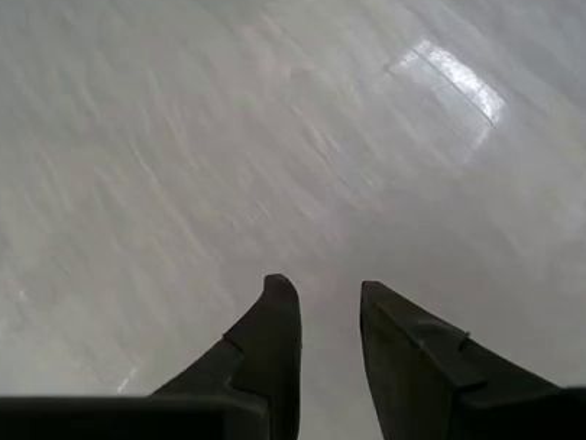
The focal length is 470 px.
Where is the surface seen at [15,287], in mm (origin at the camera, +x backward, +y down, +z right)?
(-198, 29, -120)

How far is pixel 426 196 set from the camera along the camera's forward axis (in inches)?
5.90

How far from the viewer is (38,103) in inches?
7.64

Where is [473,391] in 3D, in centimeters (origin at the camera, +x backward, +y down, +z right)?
(-6.0, 2.2, 2.3)

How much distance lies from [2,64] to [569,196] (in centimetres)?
22.5

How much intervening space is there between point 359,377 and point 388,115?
8.7cm

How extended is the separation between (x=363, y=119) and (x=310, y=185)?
0.093 feet

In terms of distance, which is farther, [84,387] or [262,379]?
[84,387]

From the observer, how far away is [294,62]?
0.162 metres

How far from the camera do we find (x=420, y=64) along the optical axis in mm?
150

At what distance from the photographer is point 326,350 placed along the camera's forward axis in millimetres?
159

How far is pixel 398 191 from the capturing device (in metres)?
0.152

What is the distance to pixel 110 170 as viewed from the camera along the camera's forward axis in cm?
18.4

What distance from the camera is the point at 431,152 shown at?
149 mm

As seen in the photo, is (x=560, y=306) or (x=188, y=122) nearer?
(x=560, y=306)

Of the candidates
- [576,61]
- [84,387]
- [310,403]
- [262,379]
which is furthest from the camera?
[84,387]

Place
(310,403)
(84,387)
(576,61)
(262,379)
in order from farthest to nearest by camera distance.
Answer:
(84,387), (310,403), (576,61), (262,379)

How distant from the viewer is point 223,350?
0.231ft

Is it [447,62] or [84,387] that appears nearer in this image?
[447,62]

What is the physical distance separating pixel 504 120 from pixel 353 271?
6.6 cm

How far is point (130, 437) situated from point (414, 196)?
0.129 m

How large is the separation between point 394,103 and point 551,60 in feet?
0.154

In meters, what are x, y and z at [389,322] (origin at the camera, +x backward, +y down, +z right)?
(-0.086, 0.019, 0.018)
